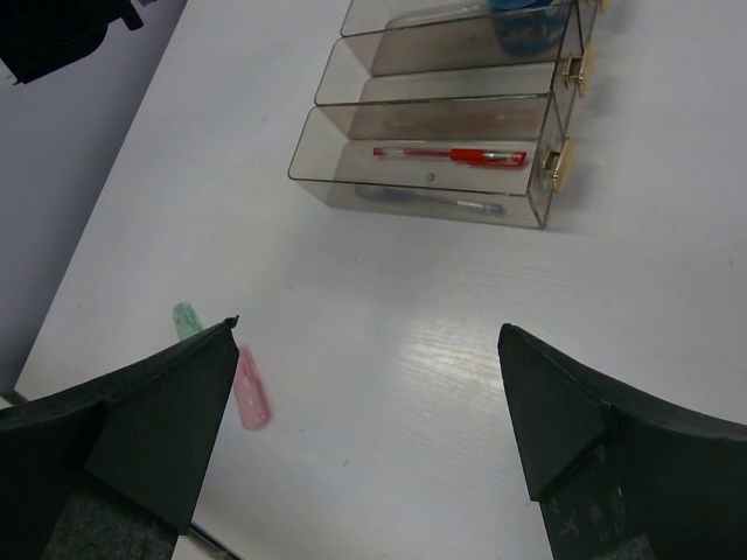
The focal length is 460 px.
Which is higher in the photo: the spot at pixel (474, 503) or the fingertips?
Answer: In the photo, the fingertips appear higher than the spot at pixel (474, 503).
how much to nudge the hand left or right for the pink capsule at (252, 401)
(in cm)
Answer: It comes to 11.7 cm to the left.
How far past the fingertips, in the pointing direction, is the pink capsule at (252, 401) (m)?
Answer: Roughly 0.103 m ahead of the tips.
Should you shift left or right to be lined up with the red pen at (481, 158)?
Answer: Right, judging by the image.
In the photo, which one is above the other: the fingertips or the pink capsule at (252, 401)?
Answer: The fingertips appear above the pink capsule at (252, 401) in the photo.
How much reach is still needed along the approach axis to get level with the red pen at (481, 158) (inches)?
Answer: 9.9 in more.
